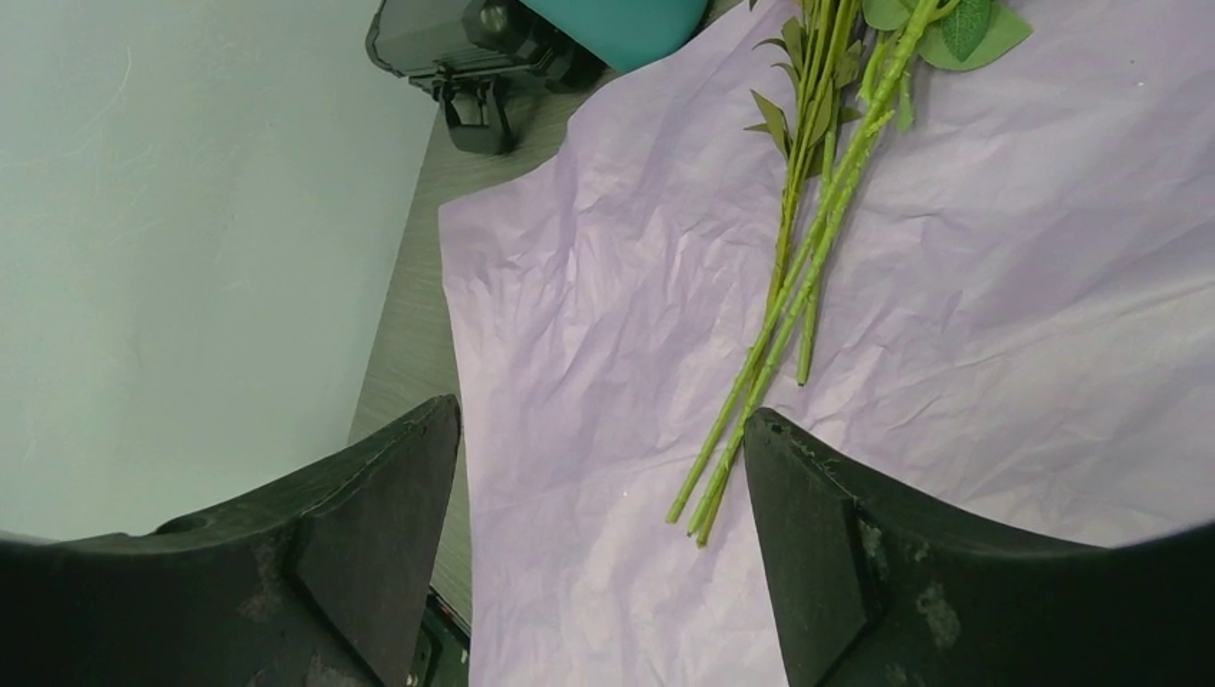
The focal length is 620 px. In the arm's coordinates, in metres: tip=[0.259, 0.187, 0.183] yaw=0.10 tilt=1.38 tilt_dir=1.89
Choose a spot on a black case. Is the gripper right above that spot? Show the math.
Black case: pixel (479, 49)
Going straight down, the gripper lands at: (907, 492)
Gap right in the picture ≈ -0.232 m
Gap up in the picture ≈ 0.365 m
Picture right, in the arm's axes = (cos(yaw), sin(yaw)) = (cos(0.10), sin(0.10)) = (0.995, 0.100)
Picture up, in the arm's axes = (-sin(yaw), cos(yaw)) = (-0.100, 0.995)
Move = gap right × picture right + gap up × picture up = -0.232 × (0.995, 0.100) + 0.365 × (-0.100, 0.995) = (-0.267, 0.340) m
Goal = tip + move = (0.259, 0.187) + (-0.267, 0.340) = (-0.008, 0.527) m
Distance to move = √((-0.267)² + 0.340²) = 0.432 m
Lined up (within 0.02 m)? 0.432 ≥ 0.02, so no
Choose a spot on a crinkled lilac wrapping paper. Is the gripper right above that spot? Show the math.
Crinkled lilac wrapping paper: pixel (1015, 382)
Going straight down, the gripper lands at: (907, 492)
Gap right in the picture ≈ 0.050 m
Gap up in the picture ≈ 0.033 m
Picture right, in the arm's axes = (cos(yaw), sin(yaw)) = (cos(0.10), sin(0.10)) = (0.995, 0.100)
Picture up, in the arm's axes = (-sin(yaw), cos(yaw)) = (-0.100, 0.995)
Move = gap right × picture right + gap up × picture up = 0.050 × (0.995, 0.100) + 0.033 × (-0.100, 0.995) = (0.046, 0.038) m
Goal = tip + move = (0.259, 0.187) + (0.046, 0.038) = (0.305, 0.225) m
Distance to move = √(0.046² + 0.038²) = 0.060 m
Lined up (within 0.02 m)? 0.060 ≥ 0.02, so no
